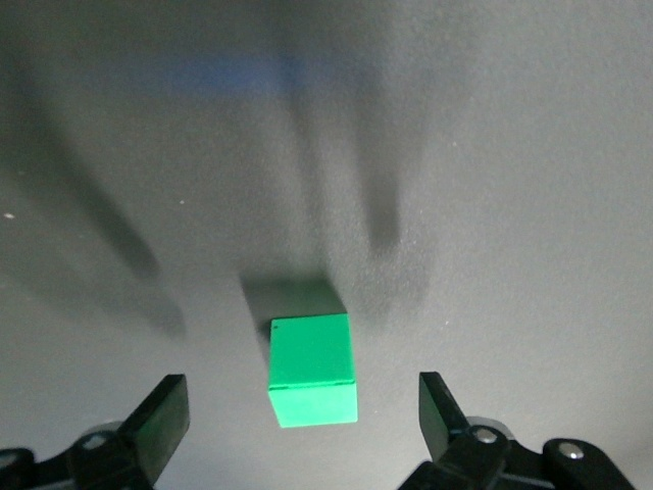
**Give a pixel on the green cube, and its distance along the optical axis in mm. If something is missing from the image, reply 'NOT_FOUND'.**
(311, 368), 158 mm

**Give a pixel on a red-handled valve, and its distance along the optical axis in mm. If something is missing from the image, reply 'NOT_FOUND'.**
NOT_FOUND

